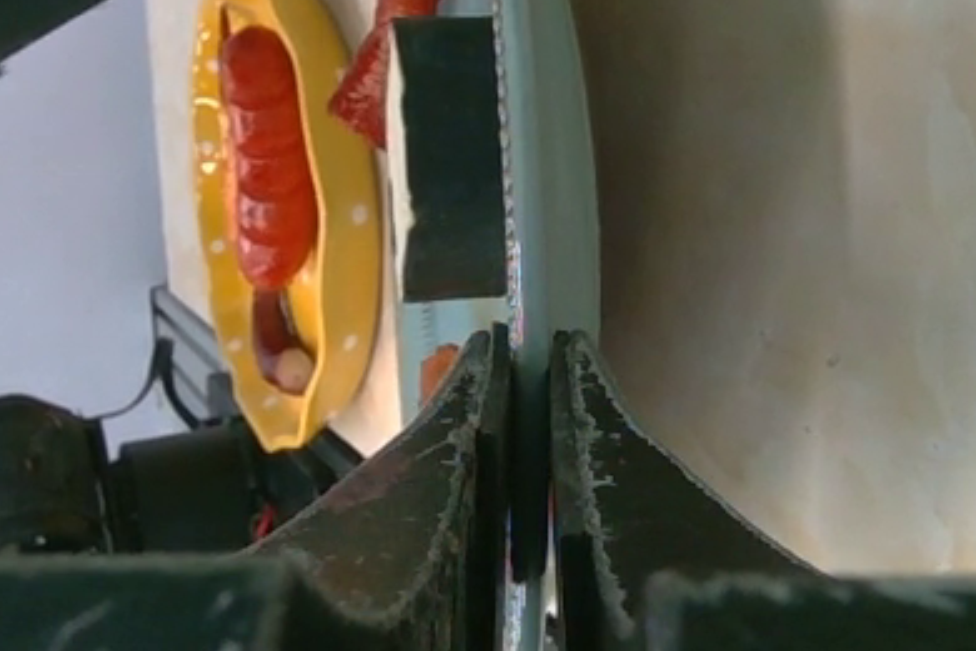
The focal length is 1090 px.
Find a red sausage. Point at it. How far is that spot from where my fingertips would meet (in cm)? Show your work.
Where the fingertips would meet: pixel (534, 352), depth ≈ 14.9 cm
Red sausage: pixel (271, 209), depth ≈ 38.6 cm
Forward = object depth − fingertip depth = 38.6 − 14.9 = 23.7 cm
Right of the fingertips ≈ -10.0 cm
Down from the fingertips ≈ -1.8 cm
Total distance = √(forward² + right² + down²) = √(23.7² + (-10.0)² + (-1.8)²) = 25.8 cm
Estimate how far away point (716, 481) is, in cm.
21.9
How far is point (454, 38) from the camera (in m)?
0.182
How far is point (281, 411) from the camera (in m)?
0.446
